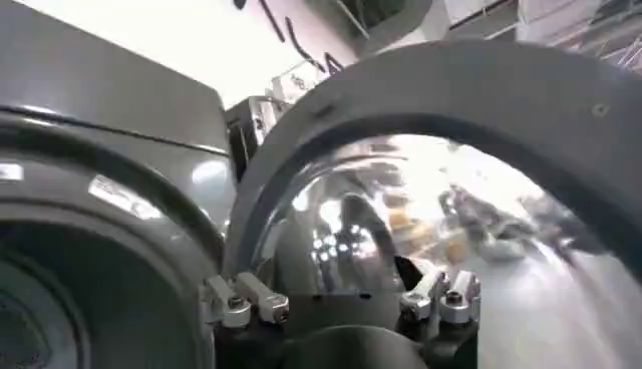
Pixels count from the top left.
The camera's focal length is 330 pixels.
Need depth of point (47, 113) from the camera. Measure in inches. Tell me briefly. In camera coordinates, point (47, 113) has a depth of 14.6 in.
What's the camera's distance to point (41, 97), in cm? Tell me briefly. The estimated depth of point (41, 97) from the camera is 37.3 cm.
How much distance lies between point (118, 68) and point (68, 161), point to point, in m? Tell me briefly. Point (118, 68) and point (68, 161) sit about 0.174 m from each other.
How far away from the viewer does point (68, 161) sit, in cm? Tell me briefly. Point (68, 161) has a depth from the camera of 37.0 cm.
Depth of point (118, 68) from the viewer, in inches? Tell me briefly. The distance from the camera to point (118, 68) is 18.5 in.
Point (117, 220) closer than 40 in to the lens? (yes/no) Yes
